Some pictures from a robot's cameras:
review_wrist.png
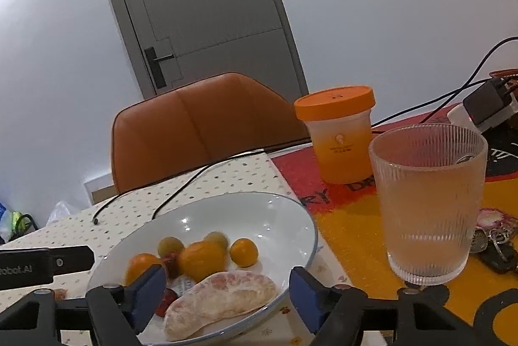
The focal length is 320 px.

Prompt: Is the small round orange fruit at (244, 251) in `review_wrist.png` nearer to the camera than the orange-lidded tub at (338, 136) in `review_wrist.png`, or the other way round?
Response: the small round orange fruit

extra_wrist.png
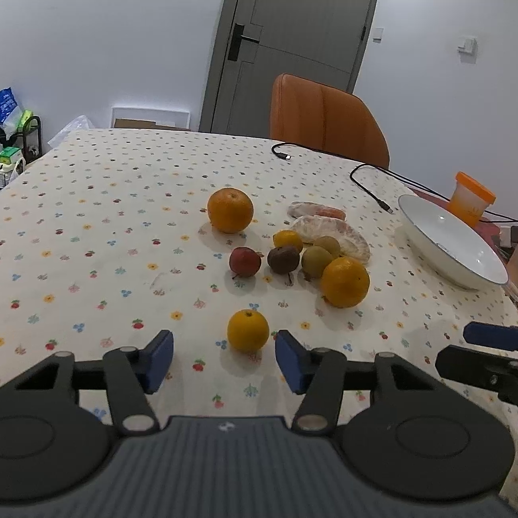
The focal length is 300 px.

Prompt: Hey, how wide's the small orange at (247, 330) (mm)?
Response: 26 millimeters

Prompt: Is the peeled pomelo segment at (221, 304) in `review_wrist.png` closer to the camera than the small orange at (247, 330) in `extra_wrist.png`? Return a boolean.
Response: false

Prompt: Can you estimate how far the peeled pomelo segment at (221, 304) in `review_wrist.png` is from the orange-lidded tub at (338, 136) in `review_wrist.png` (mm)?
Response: 238 millimeters

